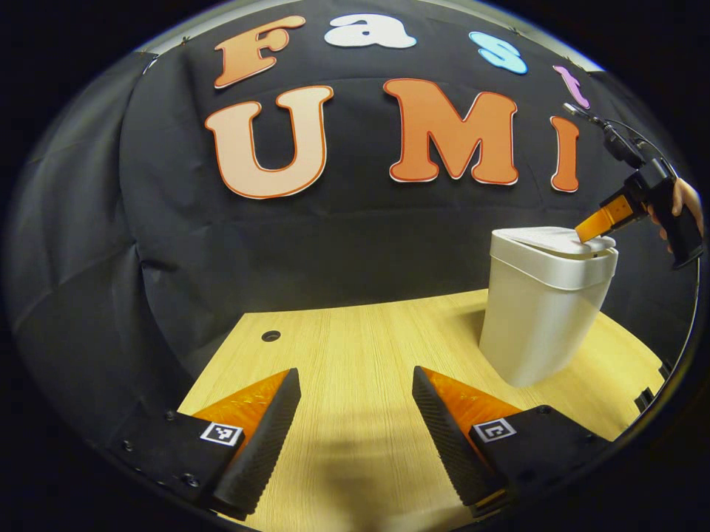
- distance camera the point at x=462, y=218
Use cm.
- 53.6cm
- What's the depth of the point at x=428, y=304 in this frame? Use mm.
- 650mm
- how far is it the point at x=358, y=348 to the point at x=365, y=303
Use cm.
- 15.8cm
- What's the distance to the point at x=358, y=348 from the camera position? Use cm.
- 51.9cm
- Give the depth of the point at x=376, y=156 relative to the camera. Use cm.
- 46.9cm
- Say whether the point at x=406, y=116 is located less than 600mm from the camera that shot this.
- yes
